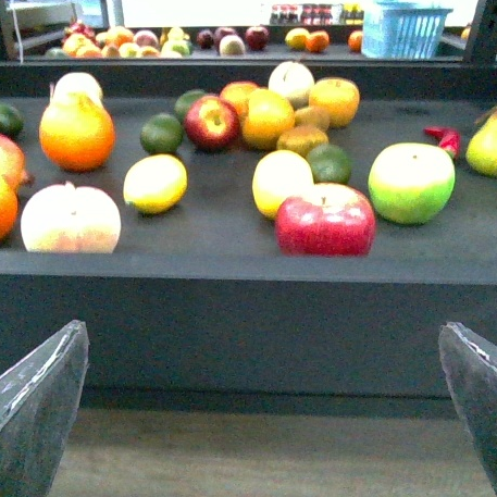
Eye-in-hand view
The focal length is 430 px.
The side of the image the green apple located at x=410, y=183 must move toward to reach the pale peach is the left.
For the red apple located at x=325, y=220 to get to the green apple located at x=410, y=183, it must be dragged across the image to the right.
